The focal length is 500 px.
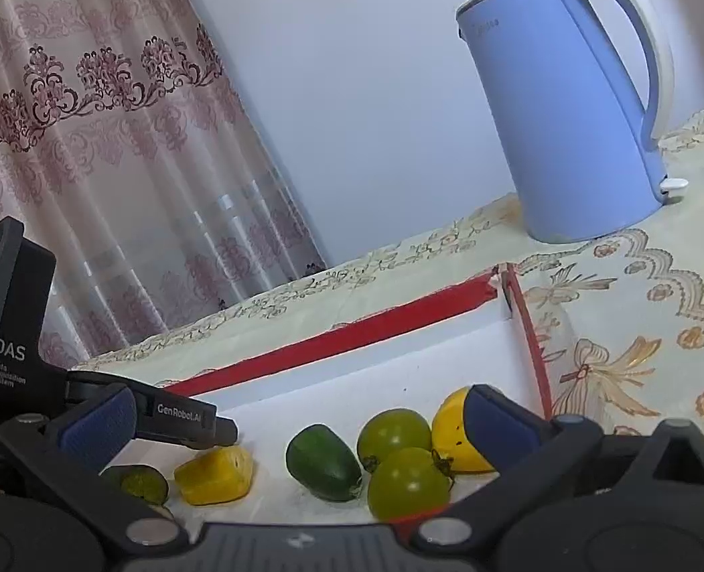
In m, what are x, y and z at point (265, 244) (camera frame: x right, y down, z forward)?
(-0.252, -0.121, 1.444)

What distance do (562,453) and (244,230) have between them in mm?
1377

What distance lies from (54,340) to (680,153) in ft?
3.92

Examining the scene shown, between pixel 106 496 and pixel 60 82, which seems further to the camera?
pixel 60 82

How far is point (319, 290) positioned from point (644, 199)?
0.39 m

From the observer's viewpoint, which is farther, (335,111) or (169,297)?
(335,111)

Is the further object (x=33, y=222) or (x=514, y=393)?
(x=33, y=222)

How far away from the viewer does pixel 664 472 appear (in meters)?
0.07

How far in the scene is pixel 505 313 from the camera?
32.0 cm

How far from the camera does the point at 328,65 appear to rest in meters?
1.21

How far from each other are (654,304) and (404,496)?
18.7 centimetres

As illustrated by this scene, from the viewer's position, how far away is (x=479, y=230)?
55.1cm

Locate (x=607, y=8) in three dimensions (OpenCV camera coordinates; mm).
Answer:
(511, -524, 764)

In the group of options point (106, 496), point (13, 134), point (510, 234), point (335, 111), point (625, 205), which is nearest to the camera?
point (106, 496)

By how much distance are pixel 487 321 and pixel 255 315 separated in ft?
1.25

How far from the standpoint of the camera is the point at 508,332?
1.002 ft

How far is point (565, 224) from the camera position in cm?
40.5

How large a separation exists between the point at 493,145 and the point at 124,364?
90.6 centimetres

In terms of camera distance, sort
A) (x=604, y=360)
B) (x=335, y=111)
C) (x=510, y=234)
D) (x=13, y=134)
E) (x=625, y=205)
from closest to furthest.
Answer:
(x=604, y=360), (x=625, y=205), (x=510, y=234), (x=13, y=134), (x=335, y=111)

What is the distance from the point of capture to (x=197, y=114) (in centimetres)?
131.4

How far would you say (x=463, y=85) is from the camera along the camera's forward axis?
1.07 m

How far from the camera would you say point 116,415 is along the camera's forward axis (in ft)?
0.35

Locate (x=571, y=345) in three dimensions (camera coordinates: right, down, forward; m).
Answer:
(0.125, 0.034, 0.262)
